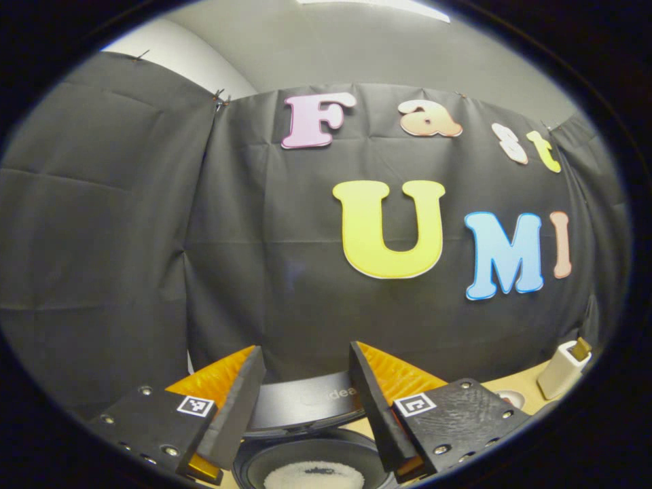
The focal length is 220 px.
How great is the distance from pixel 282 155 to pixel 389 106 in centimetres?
55.5

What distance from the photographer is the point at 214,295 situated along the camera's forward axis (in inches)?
27.19

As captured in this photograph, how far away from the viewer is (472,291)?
1.972 feet

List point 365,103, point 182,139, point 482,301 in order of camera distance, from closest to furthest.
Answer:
point 482,301, point 182,139, point 365,103

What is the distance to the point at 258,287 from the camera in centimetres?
67.9

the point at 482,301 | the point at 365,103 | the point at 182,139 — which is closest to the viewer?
the point at 482,301

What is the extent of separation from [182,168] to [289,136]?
18.80 inches

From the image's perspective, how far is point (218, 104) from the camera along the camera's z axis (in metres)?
0.881

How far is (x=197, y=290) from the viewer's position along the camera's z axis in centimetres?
69.9

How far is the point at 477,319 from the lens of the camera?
1.909 ft

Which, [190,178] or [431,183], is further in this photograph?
[190,178]

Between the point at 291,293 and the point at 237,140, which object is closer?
the point at 291,293

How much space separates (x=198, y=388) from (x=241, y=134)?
1053mm

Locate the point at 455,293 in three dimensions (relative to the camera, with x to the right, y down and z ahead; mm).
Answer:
(430, 178, 608)

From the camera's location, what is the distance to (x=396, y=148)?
720 millimetres

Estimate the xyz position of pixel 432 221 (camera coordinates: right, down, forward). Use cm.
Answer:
(34.4, -8.5, 63.6)

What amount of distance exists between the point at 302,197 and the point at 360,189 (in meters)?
0.199

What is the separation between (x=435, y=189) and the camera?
25.79 inches

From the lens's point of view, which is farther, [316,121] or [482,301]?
[316,121]

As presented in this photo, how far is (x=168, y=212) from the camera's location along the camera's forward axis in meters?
0.648

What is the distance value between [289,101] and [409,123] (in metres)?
0.577

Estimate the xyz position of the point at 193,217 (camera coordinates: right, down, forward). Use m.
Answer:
(-0.531, -0.126, 0.755)

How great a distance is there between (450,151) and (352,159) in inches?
15.94
